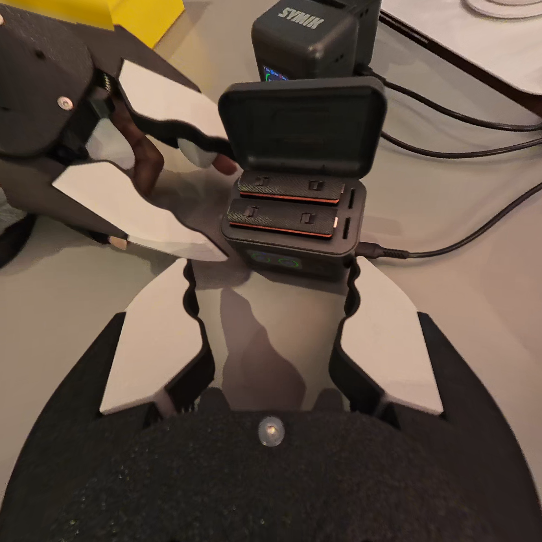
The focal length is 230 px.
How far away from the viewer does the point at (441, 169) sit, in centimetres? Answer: 16.6
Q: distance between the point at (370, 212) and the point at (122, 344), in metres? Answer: 0.166
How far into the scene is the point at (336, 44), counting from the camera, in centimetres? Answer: 15.2
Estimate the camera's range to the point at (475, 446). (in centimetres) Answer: 5.0
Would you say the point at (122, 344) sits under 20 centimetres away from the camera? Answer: yep
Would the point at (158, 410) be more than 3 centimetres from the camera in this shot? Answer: yep
